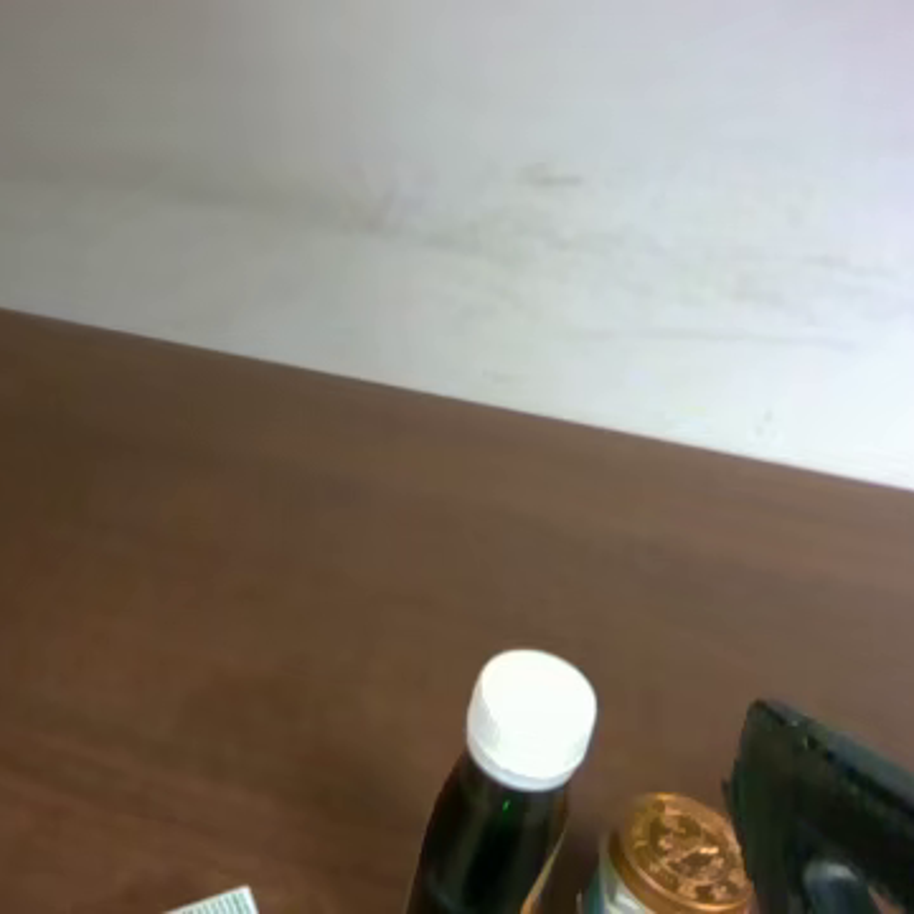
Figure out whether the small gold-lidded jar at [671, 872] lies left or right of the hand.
right
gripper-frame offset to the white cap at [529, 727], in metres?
right 0.046, then down 0.074, then forward 0.080
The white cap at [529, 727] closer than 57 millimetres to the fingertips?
Nope
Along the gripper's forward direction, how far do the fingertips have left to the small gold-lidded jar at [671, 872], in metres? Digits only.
0.086
